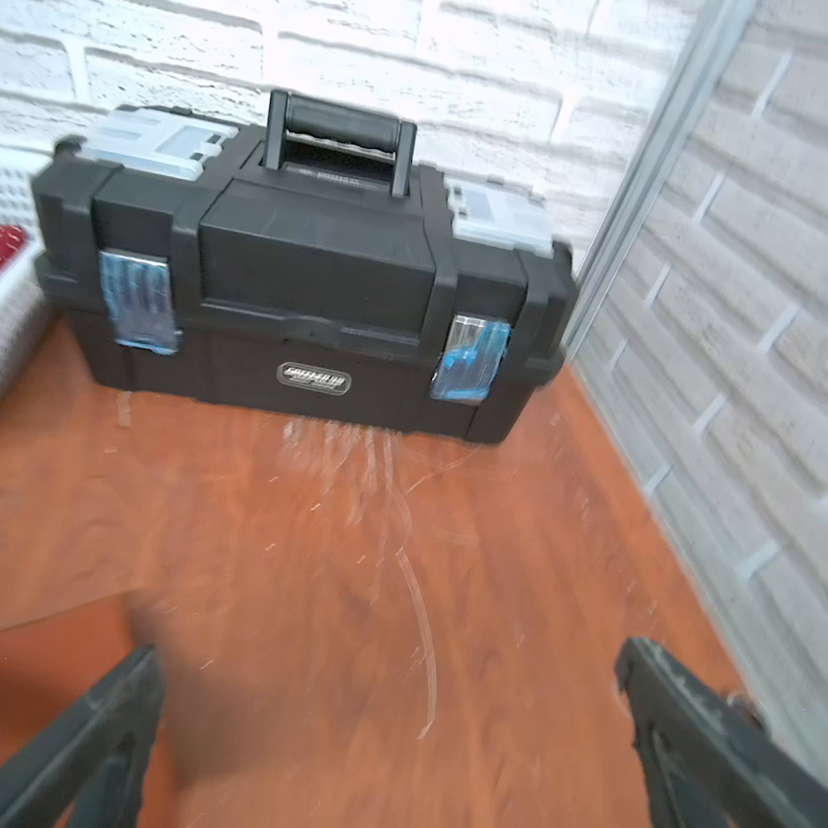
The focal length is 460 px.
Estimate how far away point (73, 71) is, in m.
0.42
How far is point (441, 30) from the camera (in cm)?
44.8
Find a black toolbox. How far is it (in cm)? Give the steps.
Pixel: (302, 287)
Opposite edges: (35, 214), (577, 296)
Size in pixels = sqrt((577 - 35)^2 + (296 - 214)^2) = 548 px
Physical size ≈ 38.2 cm
Depth = focal length * physical size / size in pixels = 460 * 38.2 / 548 = 32.1 cm
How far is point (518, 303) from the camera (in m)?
0.36
